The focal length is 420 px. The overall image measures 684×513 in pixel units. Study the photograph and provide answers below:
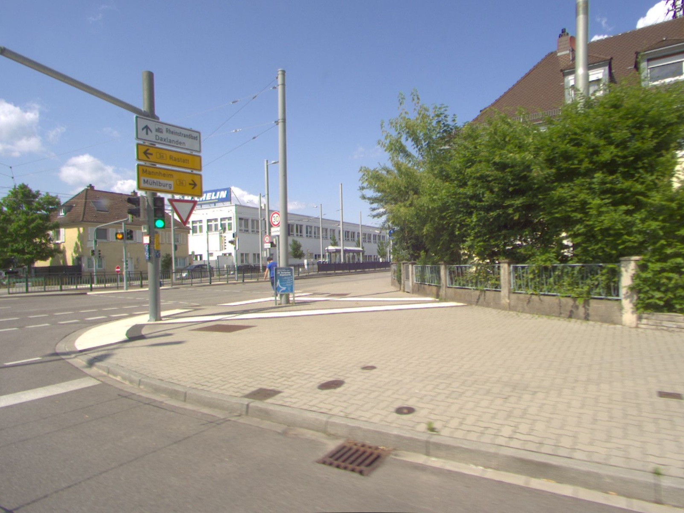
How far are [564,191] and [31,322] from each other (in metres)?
13.4

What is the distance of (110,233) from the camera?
1816 inches

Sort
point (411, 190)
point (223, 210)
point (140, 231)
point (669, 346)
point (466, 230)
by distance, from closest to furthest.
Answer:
1. point (669, 346)
2. point (466, 230)
3. point (411, 190)
4. point (140, 231)
5. point (223, 210)

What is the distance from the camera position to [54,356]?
7449mm

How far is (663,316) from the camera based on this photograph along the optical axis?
695cm

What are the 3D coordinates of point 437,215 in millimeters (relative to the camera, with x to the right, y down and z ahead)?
(3137, -1272, 13565)

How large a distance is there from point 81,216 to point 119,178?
39429 mm

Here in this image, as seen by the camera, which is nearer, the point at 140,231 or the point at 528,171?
the point at 528,171

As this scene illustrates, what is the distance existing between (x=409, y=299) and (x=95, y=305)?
36.3 ft

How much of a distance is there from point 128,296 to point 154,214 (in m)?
36.9

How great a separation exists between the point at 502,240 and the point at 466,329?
3220 millimetres

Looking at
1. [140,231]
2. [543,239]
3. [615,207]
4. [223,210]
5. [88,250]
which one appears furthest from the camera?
[223,210]

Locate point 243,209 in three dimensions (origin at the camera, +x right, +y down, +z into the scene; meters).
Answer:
(-14.95, -6.80, 64.87)

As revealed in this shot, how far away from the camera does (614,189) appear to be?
24.6 feet

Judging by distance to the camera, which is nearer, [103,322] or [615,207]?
[615,207]

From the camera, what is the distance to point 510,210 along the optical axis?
31.3 feet

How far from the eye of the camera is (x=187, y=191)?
11799 mm

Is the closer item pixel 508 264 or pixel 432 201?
pixel 508 264

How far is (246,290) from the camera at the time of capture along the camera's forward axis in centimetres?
2292

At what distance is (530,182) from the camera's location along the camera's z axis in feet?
28.7

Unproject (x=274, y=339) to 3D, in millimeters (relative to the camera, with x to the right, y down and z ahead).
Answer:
(-1260, 1497, 7910)

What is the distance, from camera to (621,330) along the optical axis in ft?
23.8

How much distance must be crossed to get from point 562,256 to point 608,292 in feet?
4.58
